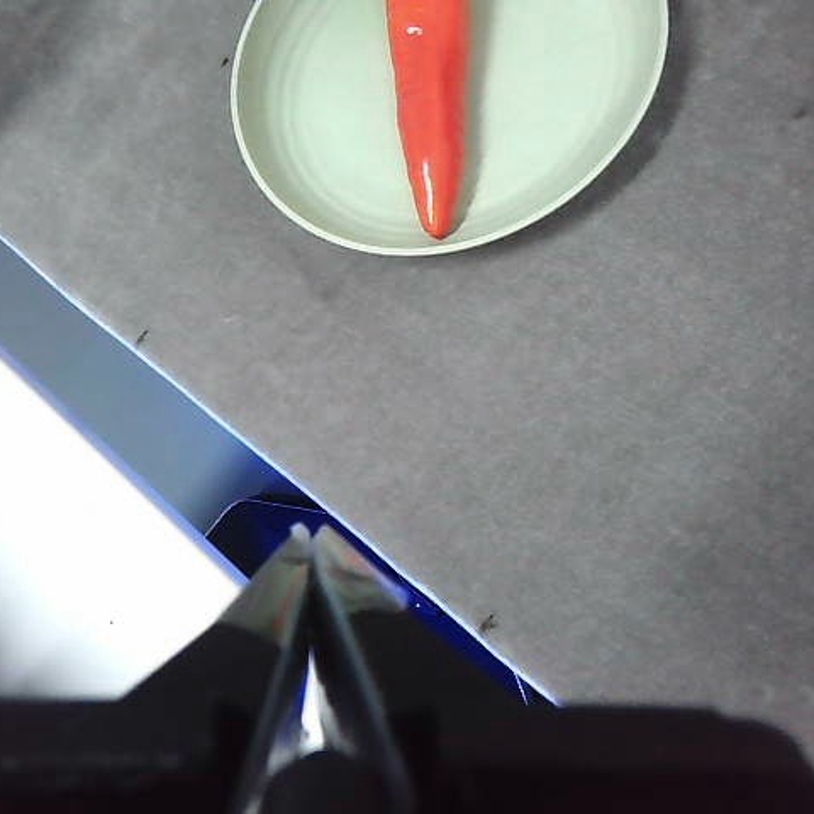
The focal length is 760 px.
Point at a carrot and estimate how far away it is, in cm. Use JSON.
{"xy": [429, 29], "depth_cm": 35.2}
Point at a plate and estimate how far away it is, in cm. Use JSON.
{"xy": [565, 72], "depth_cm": 35.1}
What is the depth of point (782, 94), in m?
0.323
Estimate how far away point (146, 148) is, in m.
0.415
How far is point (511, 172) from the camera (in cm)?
34.9
